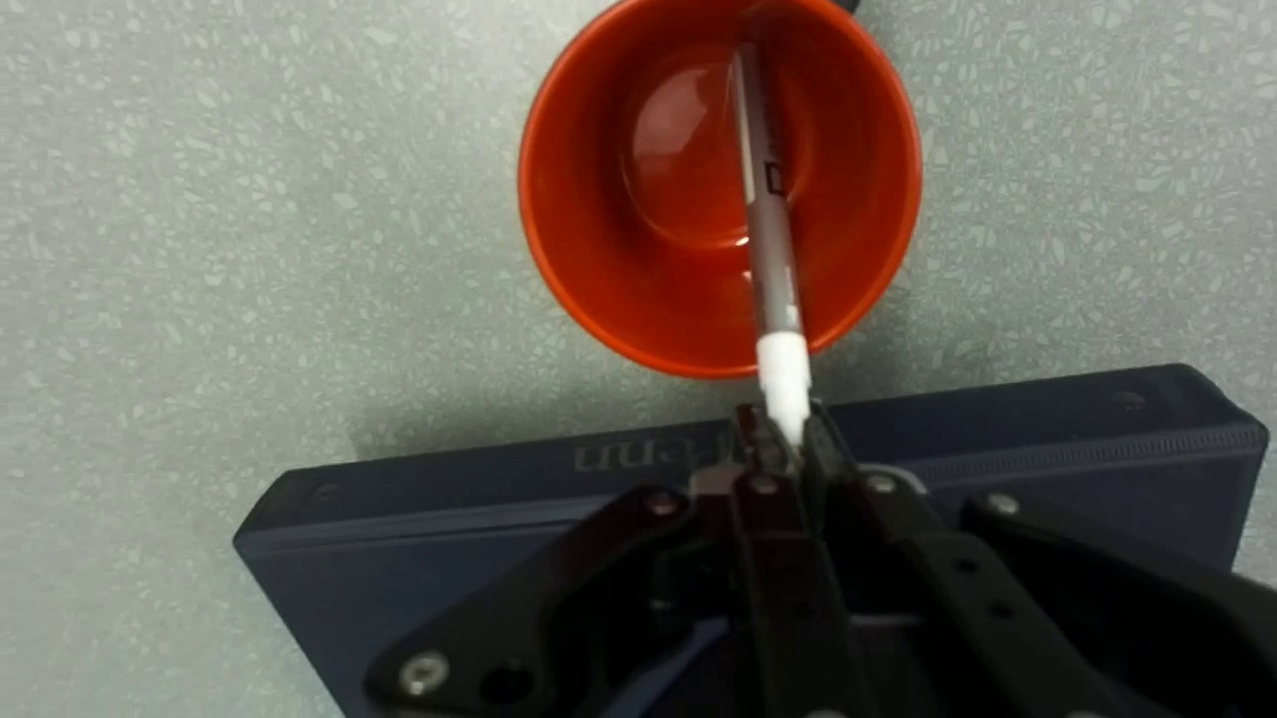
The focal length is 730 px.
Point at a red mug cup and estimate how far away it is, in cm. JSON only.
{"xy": [632, 190], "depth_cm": 23.4}
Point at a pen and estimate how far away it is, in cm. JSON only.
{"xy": [782, 342], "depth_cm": 16.2}
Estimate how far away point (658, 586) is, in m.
0.120
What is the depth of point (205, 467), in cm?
31.1
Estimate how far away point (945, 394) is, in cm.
22.5
